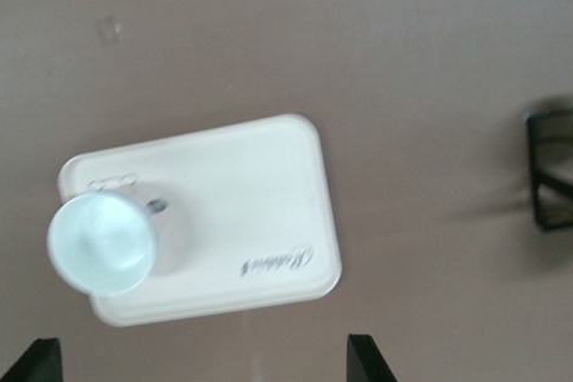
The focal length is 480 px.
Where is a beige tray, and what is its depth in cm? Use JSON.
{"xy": [258, 195], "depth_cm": 55.8}
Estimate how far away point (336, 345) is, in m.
0.591
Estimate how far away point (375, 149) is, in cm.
53.8
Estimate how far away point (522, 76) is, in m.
0.509
